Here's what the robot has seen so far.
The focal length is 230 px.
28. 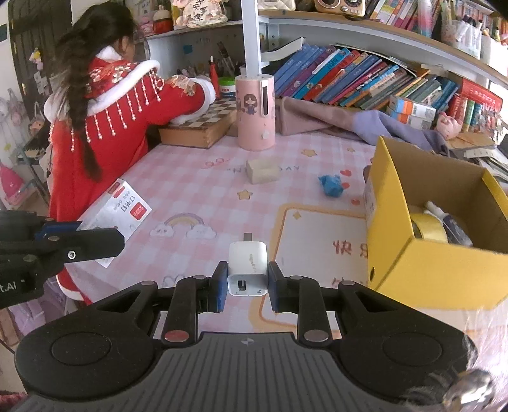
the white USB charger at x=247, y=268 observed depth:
0.125 meters
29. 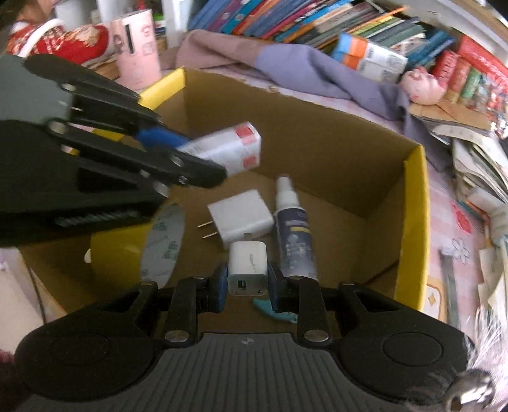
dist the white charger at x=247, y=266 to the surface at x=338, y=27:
0.542 meters
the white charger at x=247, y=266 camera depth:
0.130 meters
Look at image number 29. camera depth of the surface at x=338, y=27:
0.378 meters
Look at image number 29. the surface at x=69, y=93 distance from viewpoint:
0.087 meters
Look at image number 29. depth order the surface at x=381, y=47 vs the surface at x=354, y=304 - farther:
The surface at x=381, y=47
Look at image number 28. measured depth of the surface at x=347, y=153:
0.499 meters
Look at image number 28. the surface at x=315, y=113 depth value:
0.556 meters
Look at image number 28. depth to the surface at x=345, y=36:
0.620 meters
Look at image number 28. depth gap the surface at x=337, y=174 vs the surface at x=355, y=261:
0.150 meters
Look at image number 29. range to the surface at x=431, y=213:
0.257 meters
